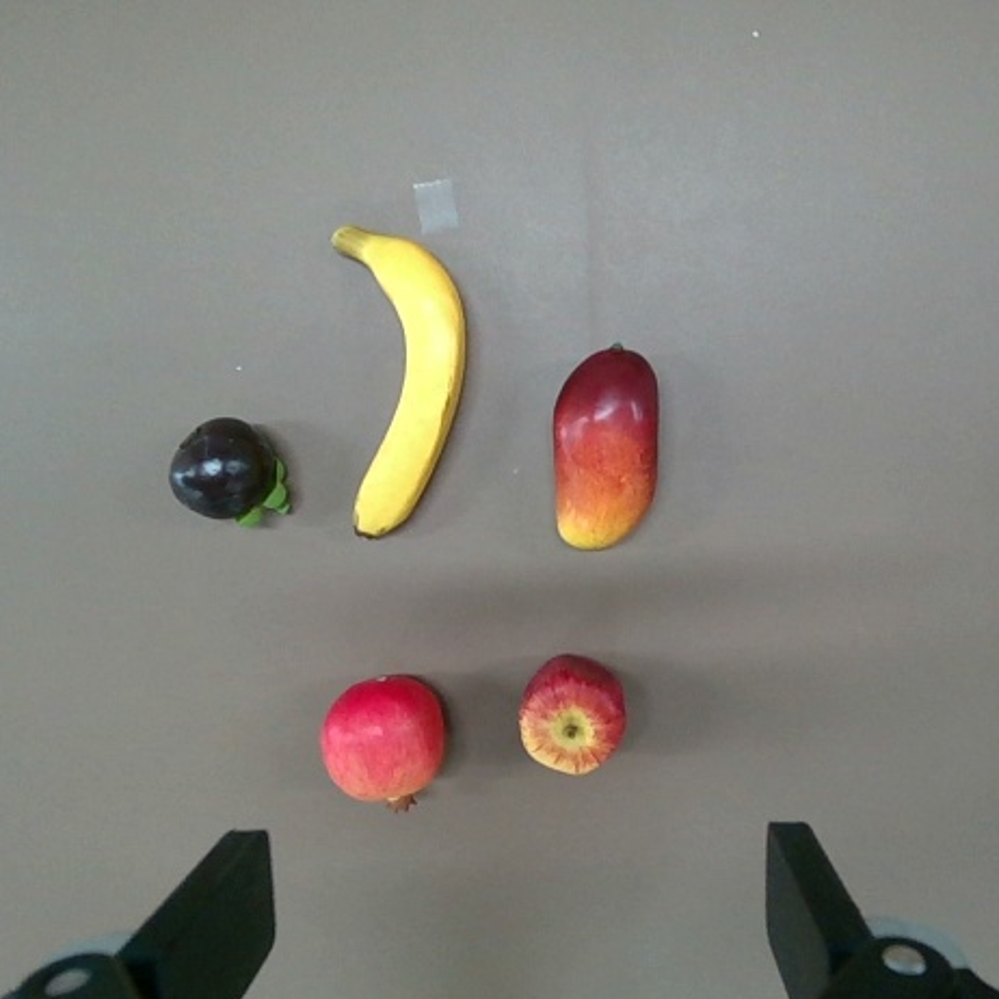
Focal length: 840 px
1. Could you tell me how far to the left or right the banana is from the fingers? (in centimeters) Just the number. Positive means right.
-9.0
2. How far does the apple at x=574, y=718 sit from the gripper fingertips? (in centimeters) Just the number.
34.9
3. In the wrist camera's image, what's the vertical gap between the banana and the gripper's pointing direction? (in centimeters) Just the number. Use signs: + is up.
18.3
4. Ignoring left-right and up-down, how far ahead of the fingers along the gripper's axis is the banana? (in centimeters) Just the number.
35.1
5. Is the evenly red round fruit at x=385, y=725 still farther away than 25 centimetres along the line the tool tip is pointing? Write 1 for yes and 0 for no.
1
6. Work out how far left or right the evenly red round fruit at x=385, y=725 is from the claw. (in centimeters) Just the number. Positive means right.
-10.8
